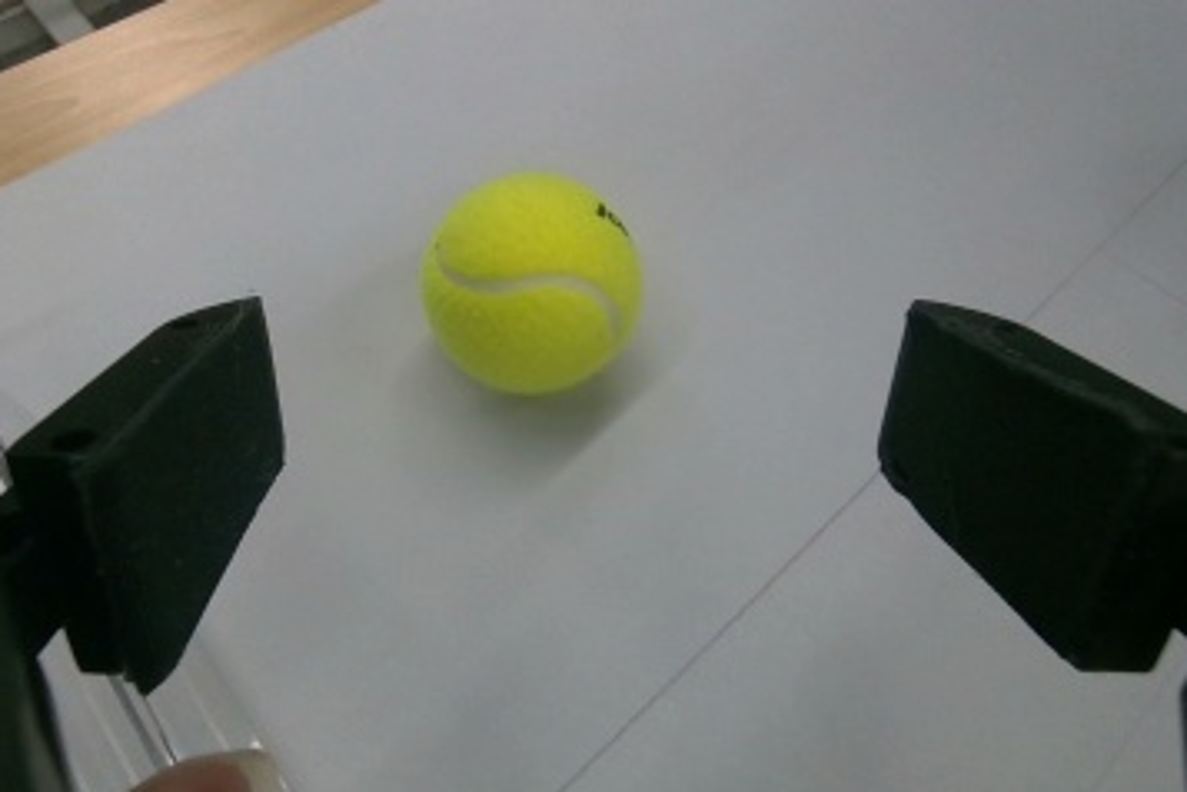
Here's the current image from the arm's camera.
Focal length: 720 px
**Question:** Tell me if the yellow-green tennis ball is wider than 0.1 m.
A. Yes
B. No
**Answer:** B

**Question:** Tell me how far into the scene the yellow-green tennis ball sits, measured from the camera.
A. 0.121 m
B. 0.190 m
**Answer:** B

